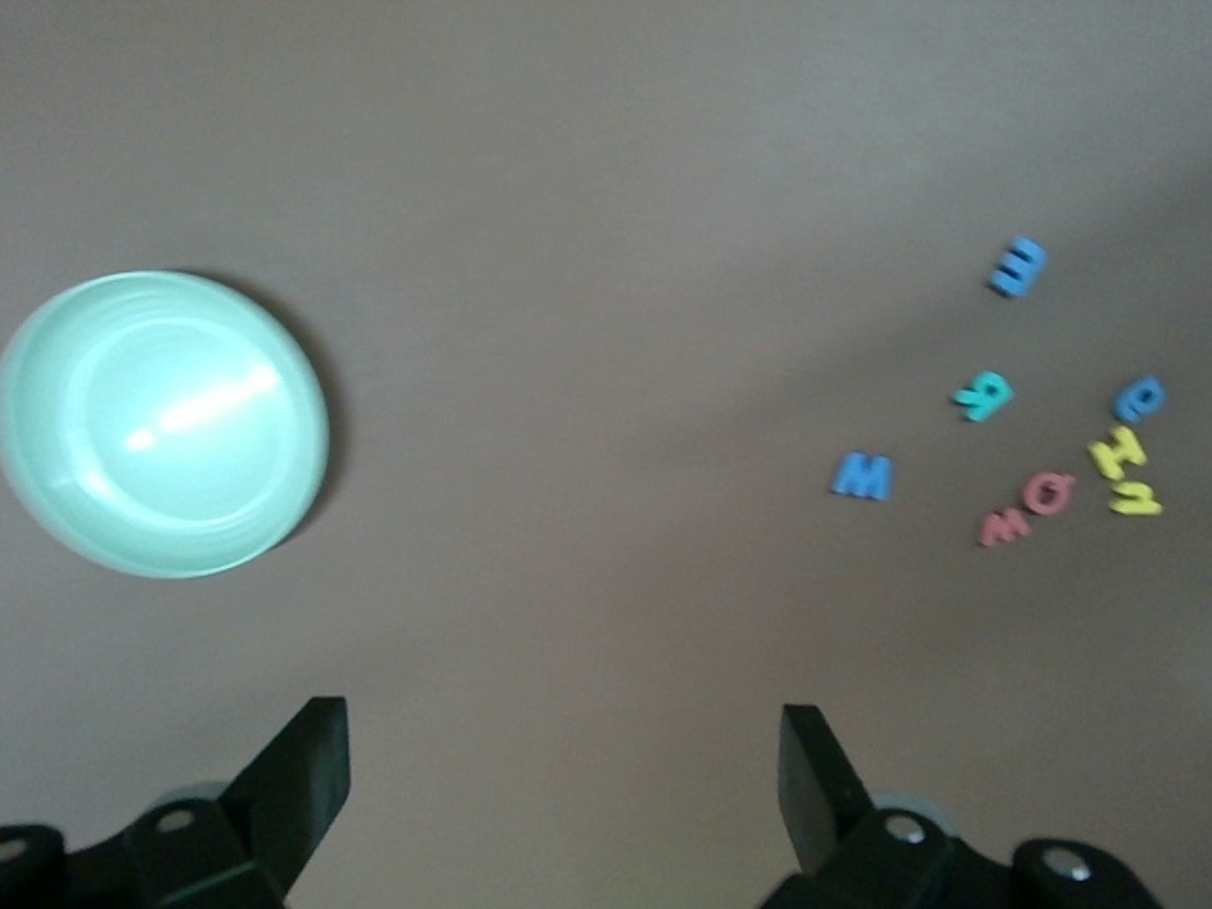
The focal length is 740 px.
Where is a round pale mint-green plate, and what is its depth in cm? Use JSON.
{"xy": [165, 421], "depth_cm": 49.2}
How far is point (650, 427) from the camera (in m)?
0.523
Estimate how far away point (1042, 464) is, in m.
0.555
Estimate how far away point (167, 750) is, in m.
0.541
